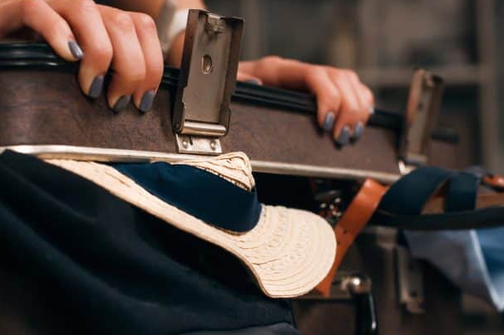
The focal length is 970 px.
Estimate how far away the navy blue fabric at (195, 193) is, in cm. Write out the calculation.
Edge pixels: (112, 165), (260, 215)
Physical span ≈ 12.4 cm
Span in pixels = sqrt((260 - 112)^2 + (215 - 165)^2) = 156 px
Depth = focal length * physical span / span in pixels = 970 * 12.4 / 156 = 77.1 cm
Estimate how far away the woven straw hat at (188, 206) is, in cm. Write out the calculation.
Edge pixels: (63, 159), (292, 298)
Physical span ≈ 22.1 cm
Span in pixels = sqrt((292 - 63)^2 + (298 - 159)^2) = 268 px
Depth = focal length * physical span / span in pixels = 970 * 22.1 / 268 = 80.0 cm
